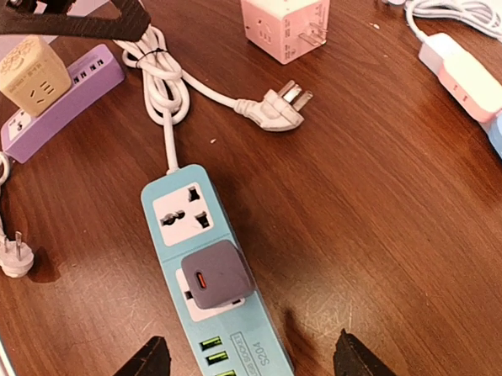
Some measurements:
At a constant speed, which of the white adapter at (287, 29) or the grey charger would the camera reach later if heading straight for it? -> the white adapter
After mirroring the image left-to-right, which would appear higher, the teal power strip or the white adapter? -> the white adapter
